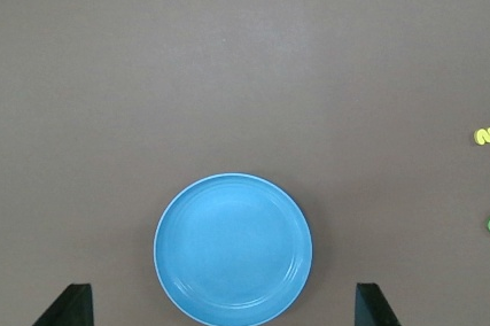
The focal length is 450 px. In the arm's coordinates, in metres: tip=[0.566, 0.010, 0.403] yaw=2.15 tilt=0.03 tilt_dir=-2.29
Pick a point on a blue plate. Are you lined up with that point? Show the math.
Blue plate: at (233, 237)
Where the gripper would land: (249, 155)
Error right in the image ≈ -0.023 m
Error up in the image ≈ -0.104 m
Image right, in the arm's axes = (cos(yaw), sin(yaw)) = (cos(2.15), sin(2.15)) = (-0.547, 0.837)
Image up, in the arm's axes = (-sin(yaw), cos(yaw)) = (-0.837, -0.547)
Move = error right × image right + error up × image up = -0.023 × (-0.547, 0.837) + (-0.104) × (-0.837, -0.547) = (0.100, 0.038) m
Target = tip + move = (0.566, 0.010) + (0.100, 0.038) = (0.666, 0.048) m
Distance to move = √(0.100² + 0.038²) = 0.107 m
Lined up (within 0.02 m)? 0.107 ≥ 0.02, so no
